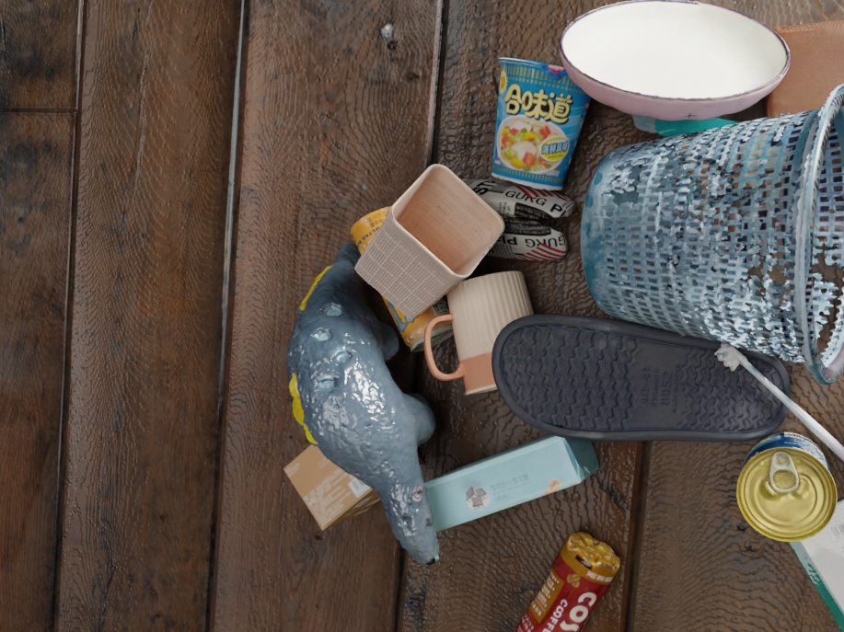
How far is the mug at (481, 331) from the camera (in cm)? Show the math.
Edges: (522, 273), (465, 392)
Real size across the line of sight: about 12.8 cm
Size in pixels = sqrt((522 - 465)^2 + (392 - 273)^2) = 132 px
Focal length: about 840 px
Distance = focal length * real size / size in pixels = 840 * 12.8 / 132 = 81.5 cm
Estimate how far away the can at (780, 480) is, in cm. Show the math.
Edges: (786, 432), (786, 541)
Real size across the line of sight: about 9.3 cm
Size in pixels = 541 - 432 = 109 px
Distance = focal length * real size / size in pixels = 840 * 9.3 / 109 = 71.7 cm
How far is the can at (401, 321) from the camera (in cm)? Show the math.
Edges: (369, 212), (437, 345)
Real size across the line of sight: about 15.5 cm
Size in pixels = sqrt((437 - 369)^2 + (345 - 212)^2) = 149 px
Distance = focal length * real size / size in pixels = 840 * 15.5 / 149 = 87.4 cm
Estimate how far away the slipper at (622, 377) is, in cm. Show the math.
Edges: (493, 376), (788, 410)
Real size across the line of sight: about 27.3 cm
Size in pixels = sqrt((788 - 493)^2 + (410 - 376)^2) = 297 px
Distance = focal length * real size / size in pixels = 840 * 27.3 / 297 = 77.2 cm
